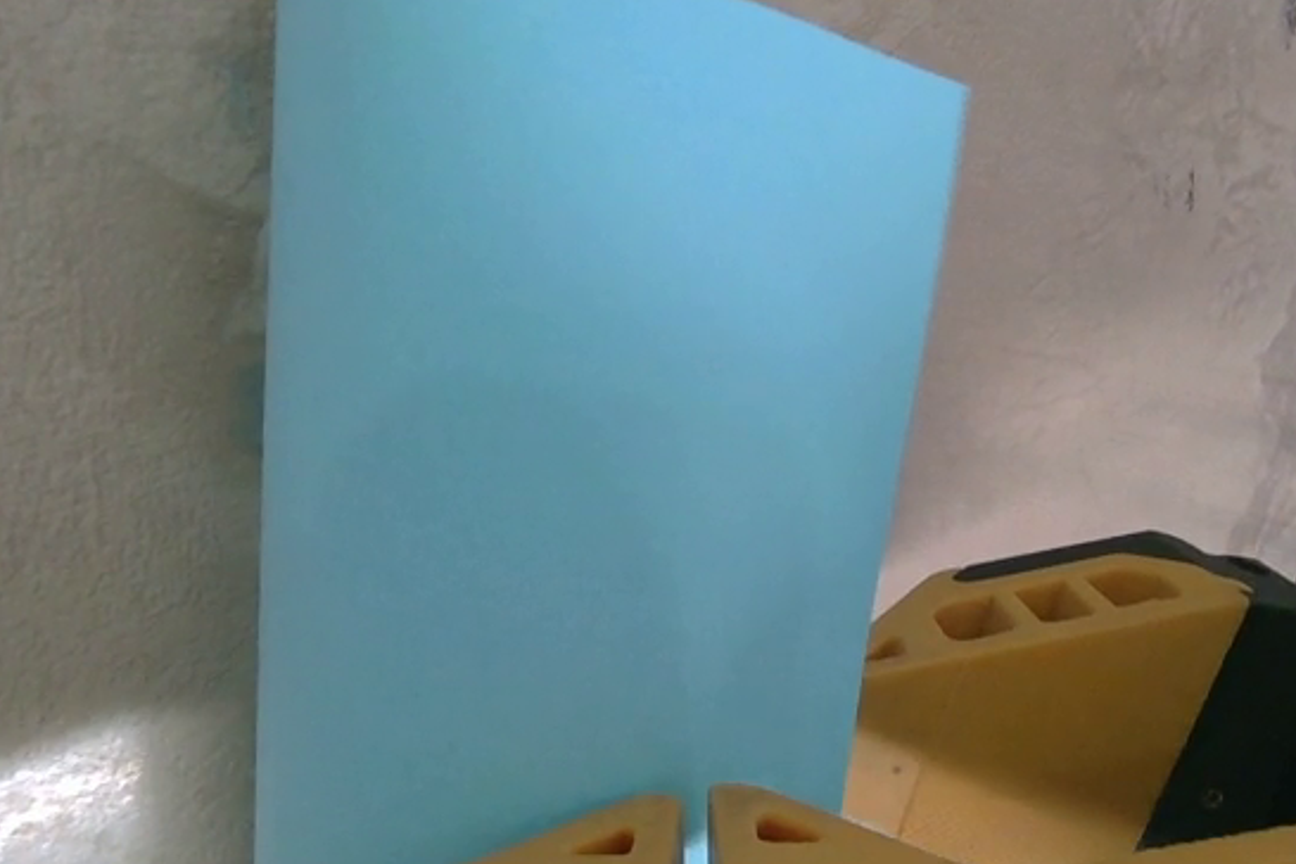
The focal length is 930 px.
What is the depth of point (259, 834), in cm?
9.3
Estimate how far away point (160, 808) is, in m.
0.10
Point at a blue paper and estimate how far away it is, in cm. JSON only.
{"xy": [608, 217], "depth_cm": 7.6}
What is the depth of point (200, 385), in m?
0.09
